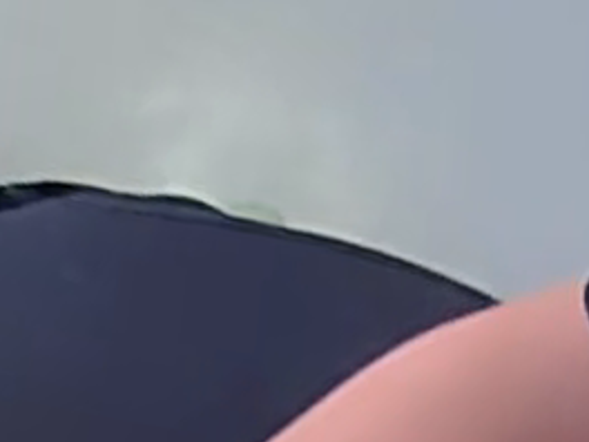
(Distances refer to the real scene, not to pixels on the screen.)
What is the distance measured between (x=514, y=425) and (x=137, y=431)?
256 mm

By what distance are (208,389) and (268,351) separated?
0.024 m

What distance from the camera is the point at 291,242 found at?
0.547m

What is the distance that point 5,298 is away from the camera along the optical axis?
1.707 ft

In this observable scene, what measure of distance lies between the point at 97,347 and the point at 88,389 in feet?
0.051

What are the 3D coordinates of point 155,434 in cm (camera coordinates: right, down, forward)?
(-4.7, 7.1, 53.2)

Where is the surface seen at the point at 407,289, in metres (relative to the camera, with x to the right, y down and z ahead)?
(0.039, 0.024, 0.555)

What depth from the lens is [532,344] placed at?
305 mm

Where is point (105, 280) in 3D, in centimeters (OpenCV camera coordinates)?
(-6.1, 1.9, 51.7)

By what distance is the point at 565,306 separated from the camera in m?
0.315

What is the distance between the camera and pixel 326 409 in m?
0.296

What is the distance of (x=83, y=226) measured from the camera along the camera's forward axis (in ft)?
1.739

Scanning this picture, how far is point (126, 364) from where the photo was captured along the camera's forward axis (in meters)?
0.520

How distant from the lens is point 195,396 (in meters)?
0.527

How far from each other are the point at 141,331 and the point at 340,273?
74 mm

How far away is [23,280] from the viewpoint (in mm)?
520
